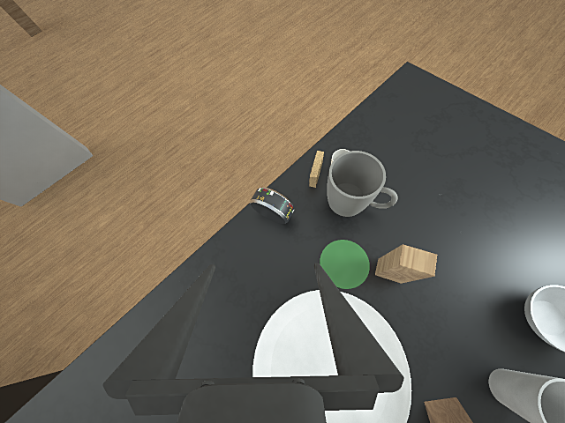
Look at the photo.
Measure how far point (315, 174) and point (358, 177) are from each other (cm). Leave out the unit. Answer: 8.9
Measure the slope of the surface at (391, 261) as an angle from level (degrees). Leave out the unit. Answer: 90
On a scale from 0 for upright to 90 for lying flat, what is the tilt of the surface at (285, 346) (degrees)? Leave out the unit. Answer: 90
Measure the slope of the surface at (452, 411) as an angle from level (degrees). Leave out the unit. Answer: 46
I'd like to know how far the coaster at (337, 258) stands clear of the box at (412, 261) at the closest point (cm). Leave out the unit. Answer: 1.2
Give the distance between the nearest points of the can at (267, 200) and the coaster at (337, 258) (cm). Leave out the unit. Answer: 9.0
